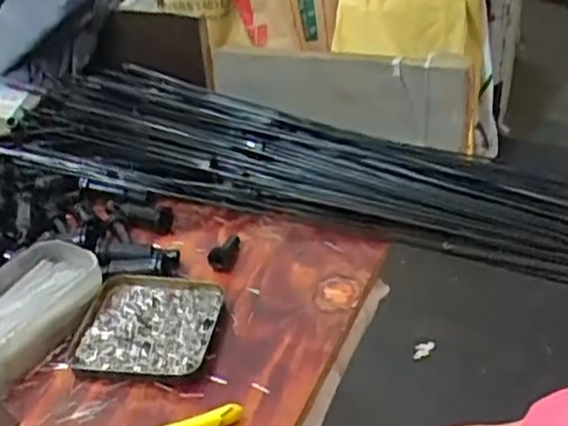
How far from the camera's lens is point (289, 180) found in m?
0.605

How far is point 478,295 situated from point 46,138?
38.68 inches

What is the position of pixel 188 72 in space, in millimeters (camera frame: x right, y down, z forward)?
(-98, -145, 720)

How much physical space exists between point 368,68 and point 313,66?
0.046m

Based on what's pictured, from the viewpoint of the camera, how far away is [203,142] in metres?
0.621

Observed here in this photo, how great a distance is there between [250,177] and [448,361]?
1021 millimetres

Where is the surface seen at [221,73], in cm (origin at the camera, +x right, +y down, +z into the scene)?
(-6.0, -13.5, 67.4)

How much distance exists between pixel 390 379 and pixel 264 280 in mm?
1049

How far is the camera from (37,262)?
52.7 cm

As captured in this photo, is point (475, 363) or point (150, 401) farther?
point (475, 363)

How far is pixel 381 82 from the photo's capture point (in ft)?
1.999

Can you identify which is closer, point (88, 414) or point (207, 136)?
point (88, 414)

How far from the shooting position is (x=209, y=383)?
1.505 ft

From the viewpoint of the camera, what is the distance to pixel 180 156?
24.42 inches

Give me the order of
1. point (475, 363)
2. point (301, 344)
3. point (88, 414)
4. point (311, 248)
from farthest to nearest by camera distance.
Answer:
point (475, 363) > point (311, 248) > point (301, 344) > point (88, 414)

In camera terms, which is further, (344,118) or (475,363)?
(475,363)

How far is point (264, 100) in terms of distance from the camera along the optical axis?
65.5 centimetres

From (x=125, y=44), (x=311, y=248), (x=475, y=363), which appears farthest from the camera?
(x=475, y=363)

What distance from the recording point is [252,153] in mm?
616

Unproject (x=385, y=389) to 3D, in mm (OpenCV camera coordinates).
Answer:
(221, 384, 1528)

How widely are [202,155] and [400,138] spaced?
21.6 cm

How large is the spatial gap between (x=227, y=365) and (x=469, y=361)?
113.0 cm

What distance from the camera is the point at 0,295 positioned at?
0.494 m
